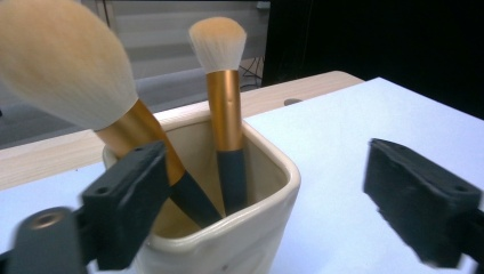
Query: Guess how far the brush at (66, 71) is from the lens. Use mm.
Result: 88 millimeters
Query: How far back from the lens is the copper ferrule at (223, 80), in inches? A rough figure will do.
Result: 5 inches
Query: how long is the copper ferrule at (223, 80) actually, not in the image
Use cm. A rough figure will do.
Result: 5 centimeters
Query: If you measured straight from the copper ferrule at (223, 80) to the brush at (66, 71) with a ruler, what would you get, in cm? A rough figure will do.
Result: 7 centimeters
